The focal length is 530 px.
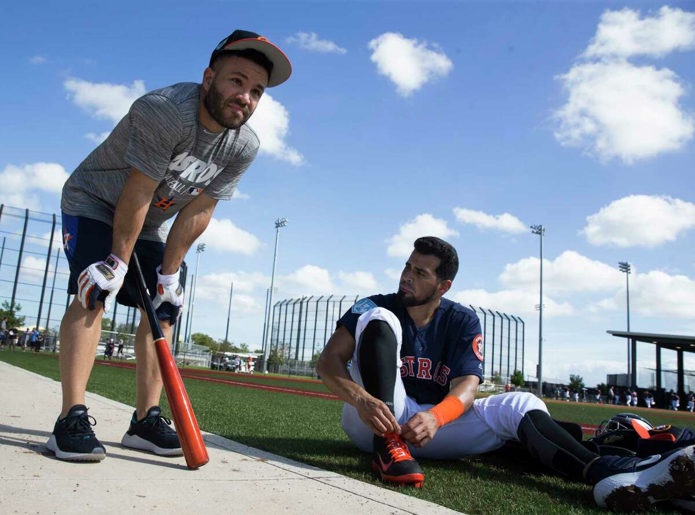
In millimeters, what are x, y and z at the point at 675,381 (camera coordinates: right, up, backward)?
(23924, -9053, -38562)

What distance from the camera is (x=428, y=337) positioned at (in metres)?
3.02

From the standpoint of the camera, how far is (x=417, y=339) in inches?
118

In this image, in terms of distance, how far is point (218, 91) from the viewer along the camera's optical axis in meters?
2.47

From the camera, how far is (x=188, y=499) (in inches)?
67.9

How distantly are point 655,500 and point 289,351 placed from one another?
5384 centimetres

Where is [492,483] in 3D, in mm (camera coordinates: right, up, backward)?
(693, -1079, -2521)

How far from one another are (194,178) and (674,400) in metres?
41.7

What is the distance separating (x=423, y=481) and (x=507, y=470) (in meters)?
0.85

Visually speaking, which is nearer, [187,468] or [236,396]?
[187,468]

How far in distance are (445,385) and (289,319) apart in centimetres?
5352

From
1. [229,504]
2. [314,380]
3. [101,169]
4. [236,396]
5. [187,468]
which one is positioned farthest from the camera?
[314,380]

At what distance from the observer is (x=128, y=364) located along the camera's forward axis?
20219 millimetres

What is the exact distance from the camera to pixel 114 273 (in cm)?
244

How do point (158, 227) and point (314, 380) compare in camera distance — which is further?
point (314, 380)

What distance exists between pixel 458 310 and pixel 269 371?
156 ft

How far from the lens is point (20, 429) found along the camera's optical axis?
2746 millimetres

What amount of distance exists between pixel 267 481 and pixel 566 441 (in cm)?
140

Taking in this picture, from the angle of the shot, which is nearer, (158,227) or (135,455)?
(135,455)

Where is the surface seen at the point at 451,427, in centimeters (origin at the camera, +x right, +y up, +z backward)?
(56, -91, -284)

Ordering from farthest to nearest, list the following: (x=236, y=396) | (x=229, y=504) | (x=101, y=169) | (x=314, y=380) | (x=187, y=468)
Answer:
(x=314, y=380)
(x=236, y=396)
(x=101, y=169)
(x=187, y=468)
(x=229, y=504)

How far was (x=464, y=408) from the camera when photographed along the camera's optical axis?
8.75 feet

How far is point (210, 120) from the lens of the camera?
252cm
